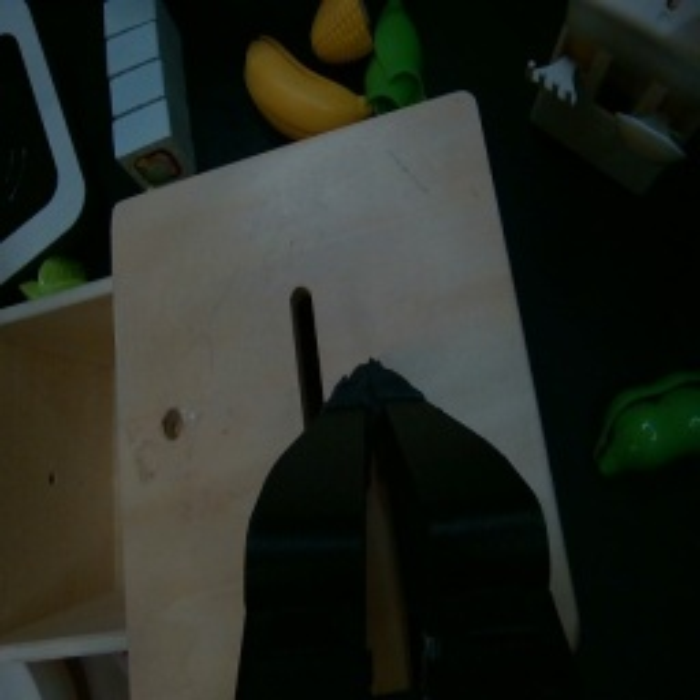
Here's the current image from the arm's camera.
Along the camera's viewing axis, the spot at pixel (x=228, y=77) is 0.286 meters out.
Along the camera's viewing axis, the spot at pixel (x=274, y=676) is 0.064 meters out.
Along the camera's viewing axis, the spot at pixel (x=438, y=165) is 0.141 meters out.
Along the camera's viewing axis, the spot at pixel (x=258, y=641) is 0.067 meters out.
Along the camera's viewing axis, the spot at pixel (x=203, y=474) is 0.136 meters out.
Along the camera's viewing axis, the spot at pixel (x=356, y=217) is 0.142 meters out.
